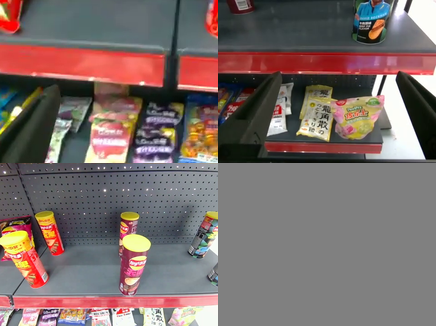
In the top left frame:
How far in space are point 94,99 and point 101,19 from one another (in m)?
0.456

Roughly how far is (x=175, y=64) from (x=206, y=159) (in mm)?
385

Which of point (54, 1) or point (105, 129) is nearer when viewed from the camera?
point (54, 1)

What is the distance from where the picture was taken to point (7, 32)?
35.4 cm

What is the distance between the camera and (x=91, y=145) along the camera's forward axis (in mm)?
656

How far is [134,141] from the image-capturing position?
2.151 feet

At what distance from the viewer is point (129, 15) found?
0.357 m

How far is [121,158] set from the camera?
61.5 centimetres

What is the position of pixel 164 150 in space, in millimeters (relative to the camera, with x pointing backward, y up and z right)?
(-612, -183, 148)

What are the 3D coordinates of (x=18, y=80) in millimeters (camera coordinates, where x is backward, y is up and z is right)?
(-879, 1, -304)

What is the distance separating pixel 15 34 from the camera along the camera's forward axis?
35.2cm

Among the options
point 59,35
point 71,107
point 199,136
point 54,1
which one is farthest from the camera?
point 71,107

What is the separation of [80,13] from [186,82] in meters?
0.193

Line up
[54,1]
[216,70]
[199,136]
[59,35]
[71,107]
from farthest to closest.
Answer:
[71,107], [199,136], [54,1], [59,35], [216,70]

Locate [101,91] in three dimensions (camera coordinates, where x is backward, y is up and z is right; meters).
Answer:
(-0.799, -0.034, -0.021)

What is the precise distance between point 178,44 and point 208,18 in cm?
5.2

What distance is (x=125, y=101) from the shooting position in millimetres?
757

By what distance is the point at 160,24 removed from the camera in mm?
329

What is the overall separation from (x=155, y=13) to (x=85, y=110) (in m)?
0.465

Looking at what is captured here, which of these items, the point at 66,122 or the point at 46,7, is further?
the point at 66,122

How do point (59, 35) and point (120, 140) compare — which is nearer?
point (59, 35)

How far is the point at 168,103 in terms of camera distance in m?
0.718

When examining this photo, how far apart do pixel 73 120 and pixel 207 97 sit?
15.98 inches
